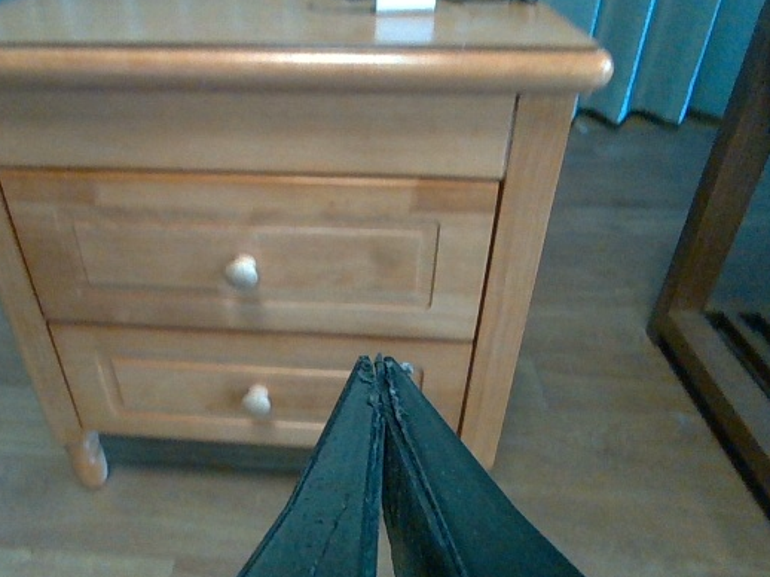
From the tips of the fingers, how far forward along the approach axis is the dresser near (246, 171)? Estimated 31.4 centimeters.
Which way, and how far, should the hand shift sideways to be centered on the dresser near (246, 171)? 5.7 centimeters to the left.
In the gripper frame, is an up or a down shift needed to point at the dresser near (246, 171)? It's down.
